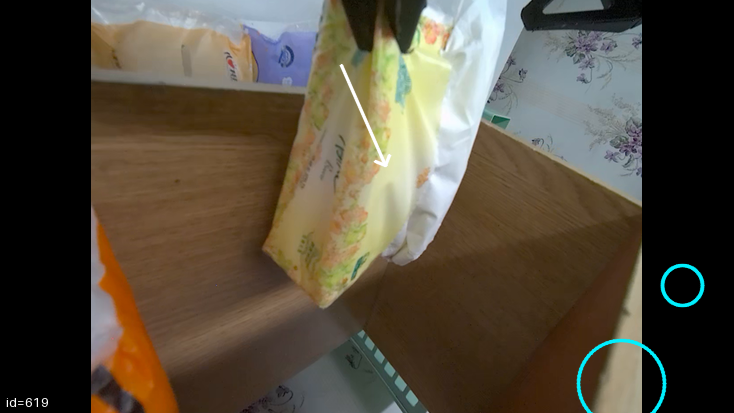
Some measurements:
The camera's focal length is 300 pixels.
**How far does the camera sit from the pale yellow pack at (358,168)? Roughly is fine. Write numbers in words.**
Nine centimetres.

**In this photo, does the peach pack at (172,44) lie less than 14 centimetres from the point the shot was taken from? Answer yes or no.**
No.

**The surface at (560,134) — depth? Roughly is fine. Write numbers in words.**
Fifty-nine centimetres.

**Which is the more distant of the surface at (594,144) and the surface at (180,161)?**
The surface at (594,144).

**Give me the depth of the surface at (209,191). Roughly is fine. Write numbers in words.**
Fourteen centimetres.

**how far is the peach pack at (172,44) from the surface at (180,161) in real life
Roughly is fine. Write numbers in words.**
Eleven centimetres.

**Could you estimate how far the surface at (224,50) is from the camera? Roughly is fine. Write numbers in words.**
Twenty-one centimetres.

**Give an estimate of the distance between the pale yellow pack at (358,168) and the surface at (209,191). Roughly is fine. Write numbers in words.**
Eight centimetres.

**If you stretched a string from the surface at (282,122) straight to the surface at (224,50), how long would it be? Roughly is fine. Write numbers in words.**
Eleven centimetres.

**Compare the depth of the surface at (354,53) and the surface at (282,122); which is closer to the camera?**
The surface at (354,53).

